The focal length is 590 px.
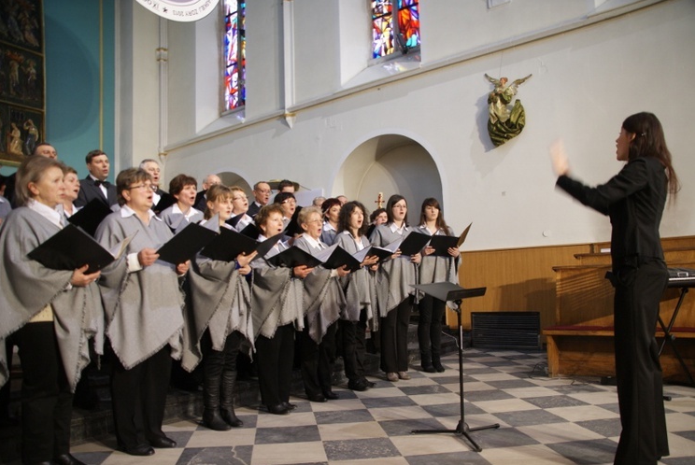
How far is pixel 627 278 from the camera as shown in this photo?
7.93ft

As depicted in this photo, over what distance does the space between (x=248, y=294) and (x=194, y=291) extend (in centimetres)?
34

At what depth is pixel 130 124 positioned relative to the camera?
11782 mm

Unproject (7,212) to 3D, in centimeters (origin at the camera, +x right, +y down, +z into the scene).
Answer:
(-189, -11, 326)

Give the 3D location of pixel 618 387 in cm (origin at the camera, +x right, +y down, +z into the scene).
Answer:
(112, 64, 243)

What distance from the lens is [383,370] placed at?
4.98 m

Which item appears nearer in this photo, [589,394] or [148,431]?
[148,431]

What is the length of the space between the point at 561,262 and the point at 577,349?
224 centimetres

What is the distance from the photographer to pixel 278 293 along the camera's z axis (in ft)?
12.2

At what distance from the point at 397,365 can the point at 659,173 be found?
3.01 meters

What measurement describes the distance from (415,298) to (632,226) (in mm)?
2842

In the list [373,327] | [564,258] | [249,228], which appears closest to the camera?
[249,228]

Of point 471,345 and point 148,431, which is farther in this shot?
point 471,345

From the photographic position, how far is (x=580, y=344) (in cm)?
498

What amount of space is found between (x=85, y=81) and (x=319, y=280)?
9324 mm

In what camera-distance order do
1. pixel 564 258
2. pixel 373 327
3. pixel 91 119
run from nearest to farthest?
pixel 373 327
pixel 564 258
pixel 91 119

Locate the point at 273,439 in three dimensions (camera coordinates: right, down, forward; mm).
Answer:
(-405, 1128, 3204)

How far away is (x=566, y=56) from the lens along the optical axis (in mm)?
7063

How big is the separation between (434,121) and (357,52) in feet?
7.04

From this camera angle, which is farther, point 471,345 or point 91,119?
point 91,119

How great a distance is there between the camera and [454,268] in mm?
5552

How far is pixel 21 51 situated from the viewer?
32.8 feet

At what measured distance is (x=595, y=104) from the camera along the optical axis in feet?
22.5
